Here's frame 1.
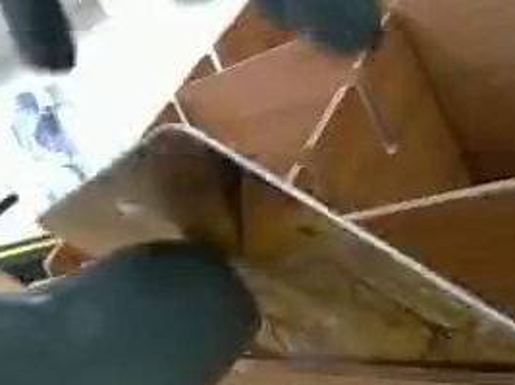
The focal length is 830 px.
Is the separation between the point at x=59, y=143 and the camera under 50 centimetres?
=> no
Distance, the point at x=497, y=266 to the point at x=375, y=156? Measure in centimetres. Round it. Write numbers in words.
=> six centimetres
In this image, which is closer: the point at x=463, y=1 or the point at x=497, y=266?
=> the point at x=497, y=266
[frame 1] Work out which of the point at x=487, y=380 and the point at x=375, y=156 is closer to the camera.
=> the point at x=487, y=380
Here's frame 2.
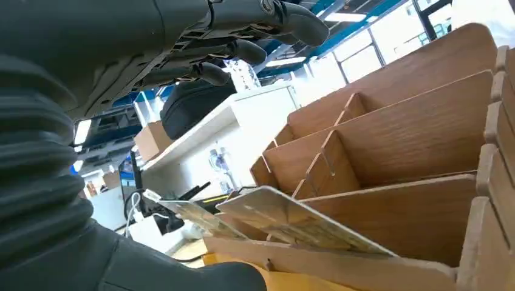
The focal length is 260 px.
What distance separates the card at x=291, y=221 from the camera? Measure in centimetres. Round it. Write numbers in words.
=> nine centimetres
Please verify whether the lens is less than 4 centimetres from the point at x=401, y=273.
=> no
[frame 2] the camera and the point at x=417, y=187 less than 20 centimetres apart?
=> yes
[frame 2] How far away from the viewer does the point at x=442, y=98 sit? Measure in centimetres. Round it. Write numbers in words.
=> fourteen centimetres
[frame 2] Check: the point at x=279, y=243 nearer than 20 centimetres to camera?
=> yes
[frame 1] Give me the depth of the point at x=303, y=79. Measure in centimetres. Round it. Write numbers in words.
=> twenty-three centimetres
